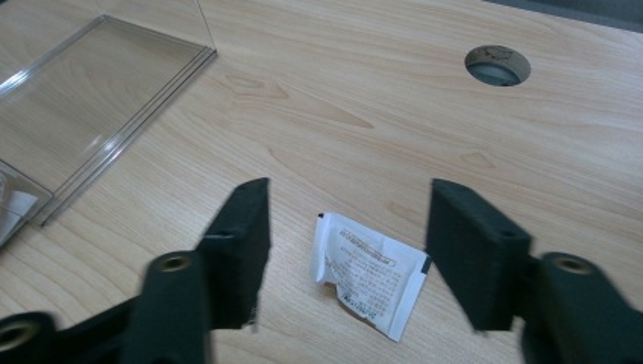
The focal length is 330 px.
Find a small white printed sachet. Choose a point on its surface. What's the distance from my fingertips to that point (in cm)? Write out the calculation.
Where the fingertips would meet: pixel (347, 201), depth ≈ 11.2 cm
Small white printed sachet: pixel (369, 272), depth ≈ 17.8 cm
Forward = object depth - fingertip depth = 17.8 - 11.2 = 6.6 cm
Right of the fingertips ≈ 1.7 cm
Down from the fingertips ≈ 4.2 cm
Distance = sqrt(forward^2 + right^2 + down^2) = sqrt(6.6^2 + 1.7^2 + 4.2^2) = 8.0 cm
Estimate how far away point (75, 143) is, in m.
0.25
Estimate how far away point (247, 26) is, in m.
0.31
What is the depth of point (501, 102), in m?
0.24
